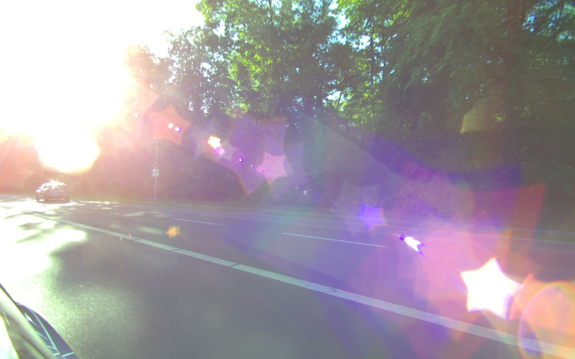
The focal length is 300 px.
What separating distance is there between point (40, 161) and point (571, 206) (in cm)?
7257

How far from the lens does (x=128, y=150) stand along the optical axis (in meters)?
37.7

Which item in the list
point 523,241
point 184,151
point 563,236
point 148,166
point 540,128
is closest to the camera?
point 523,241

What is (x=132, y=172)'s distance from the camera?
34.3 metres

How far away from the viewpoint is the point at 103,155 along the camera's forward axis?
43565mm

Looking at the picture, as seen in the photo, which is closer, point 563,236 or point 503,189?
point 563,236

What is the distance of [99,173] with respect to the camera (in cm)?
4028

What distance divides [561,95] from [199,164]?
22.5 m

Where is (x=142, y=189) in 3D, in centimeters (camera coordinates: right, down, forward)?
(-1609, 108, 3301)

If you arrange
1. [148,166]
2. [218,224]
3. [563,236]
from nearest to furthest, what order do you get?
1. [563,236]
2. [218,224]
3. [148,166]

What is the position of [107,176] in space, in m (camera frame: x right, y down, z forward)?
(-24.80, -0.36, 40.93)

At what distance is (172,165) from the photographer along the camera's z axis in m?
27.5

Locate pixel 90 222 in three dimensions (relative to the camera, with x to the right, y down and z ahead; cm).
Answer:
(-762, 163, 1153)

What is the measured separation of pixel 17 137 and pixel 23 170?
11.5 metres

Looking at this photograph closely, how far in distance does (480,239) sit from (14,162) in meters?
92.4

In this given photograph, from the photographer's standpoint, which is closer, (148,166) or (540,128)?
(540,128)

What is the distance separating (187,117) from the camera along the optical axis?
33.2 metres

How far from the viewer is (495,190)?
12.4 meters

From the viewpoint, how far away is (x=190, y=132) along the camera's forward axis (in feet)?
99.6

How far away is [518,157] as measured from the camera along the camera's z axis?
14.0m

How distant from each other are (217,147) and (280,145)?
6450 millimetres

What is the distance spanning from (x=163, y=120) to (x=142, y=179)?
22.7 ft

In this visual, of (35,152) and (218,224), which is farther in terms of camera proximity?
(35,152)
